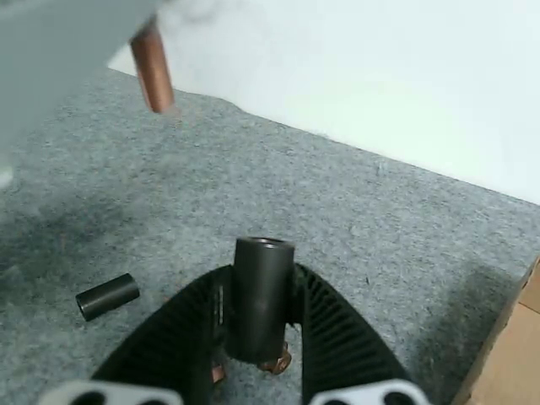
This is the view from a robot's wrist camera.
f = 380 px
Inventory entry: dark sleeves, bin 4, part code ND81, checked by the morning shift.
(1) Checking: how far is the black sleeve at [260, 291] from my camera right now?
Solution: About 119 mm.
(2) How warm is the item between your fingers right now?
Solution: I can't tell its temperature from a photo.
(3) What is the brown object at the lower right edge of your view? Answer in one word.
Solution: Box
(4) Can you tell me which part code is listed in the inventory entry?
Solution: The part code listed is ND81.
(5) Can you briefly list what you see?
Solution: Two dark cylinders, copper-coloured pieces, a cardboard box, gripper fingers, grey carpet
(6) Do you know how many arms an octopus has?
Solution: Eight arms
